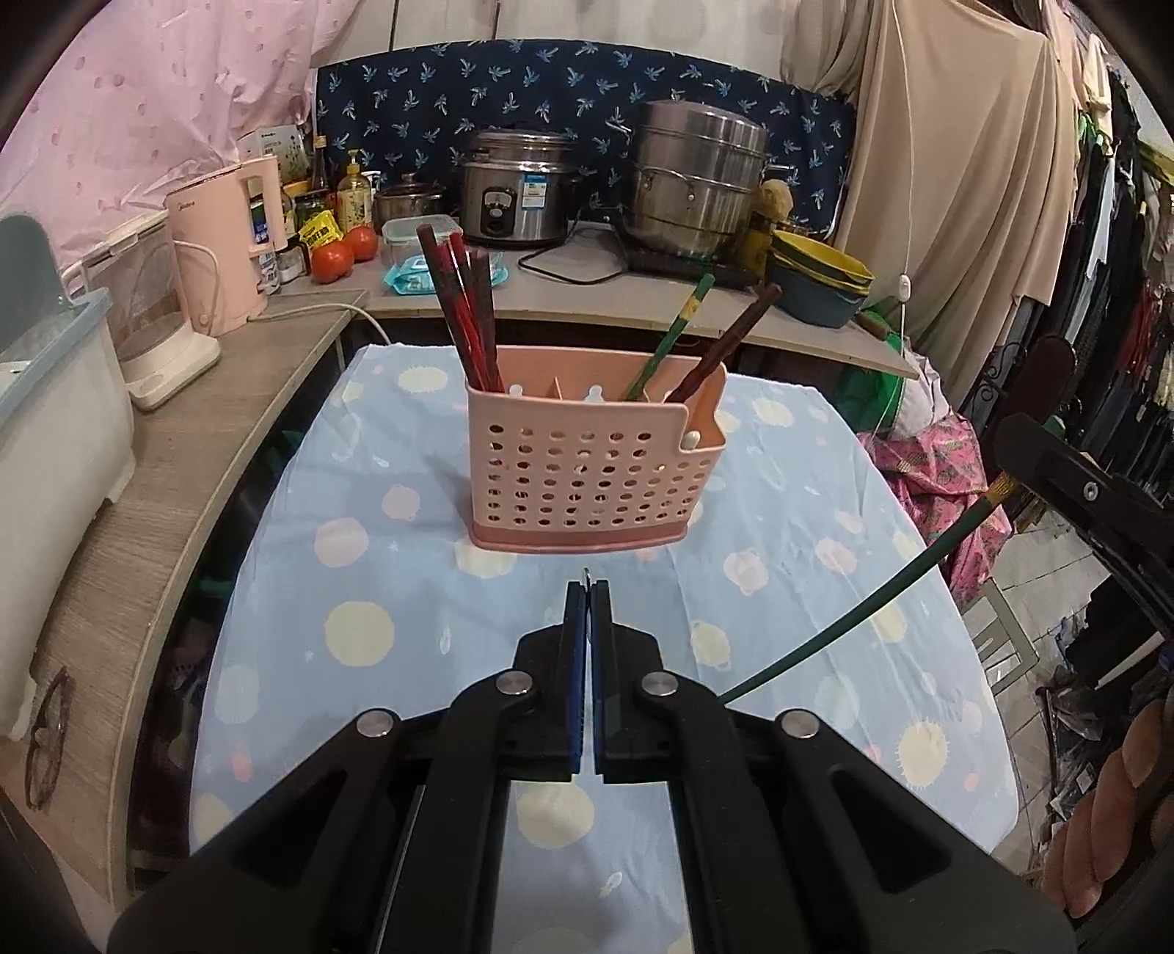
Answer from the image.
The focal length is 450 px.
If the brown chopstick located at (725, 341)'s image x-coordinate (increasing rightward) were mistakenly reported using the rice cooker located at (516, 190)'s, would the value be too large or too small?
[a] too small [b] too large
[a]
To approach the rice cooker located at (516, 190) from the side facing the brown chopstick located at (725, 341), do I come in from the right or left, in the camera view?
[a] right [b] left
[a]
